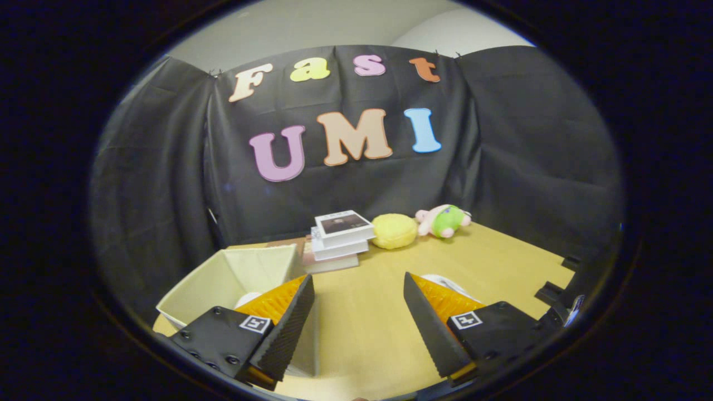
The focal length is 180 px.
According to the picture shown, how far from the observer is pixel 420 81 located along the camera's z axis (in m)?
0.877

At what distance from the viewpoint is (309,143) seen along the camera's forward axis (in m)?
0.900

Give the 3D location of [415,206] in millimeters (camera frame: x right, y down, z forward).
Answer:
(317, -5, 1035)

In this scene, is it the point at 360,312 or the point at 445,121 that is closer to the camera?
the point at 360,312

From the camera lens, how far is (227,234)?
868 millimetres

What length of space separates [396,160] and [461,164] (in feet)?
1.447

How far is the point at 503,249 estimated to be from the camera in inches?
17.40

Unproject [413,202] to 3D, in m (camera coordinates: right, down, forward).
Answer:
(0.303, -0.034, 1.033)

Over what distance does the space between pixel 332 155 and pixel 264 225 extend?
1.937 ft

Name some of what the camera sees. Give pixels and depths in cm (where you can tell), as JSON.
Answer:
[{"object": "yellow round cushion", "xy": [395, 230], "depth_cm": 59.6}, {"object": "storage box", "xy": [239, 273], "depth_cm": 33.7}, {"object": "shoe", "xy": [248, 298]}]

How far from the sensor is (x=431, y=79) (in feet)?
2.870

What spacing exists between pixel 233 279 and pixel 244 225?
2.229 ft

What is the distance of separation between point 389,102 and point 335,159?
51.7 centimetres

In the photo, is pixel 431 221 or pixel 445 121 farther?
pixel 445 121

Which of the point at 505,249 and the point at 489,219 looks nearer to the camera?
the point at 505,249

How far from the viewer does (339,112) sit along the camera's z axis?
2.892 ft

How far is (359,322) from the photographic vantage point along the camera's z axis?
29.7 centimetres

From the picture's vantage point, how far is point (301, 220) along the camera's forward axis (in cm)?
97.9
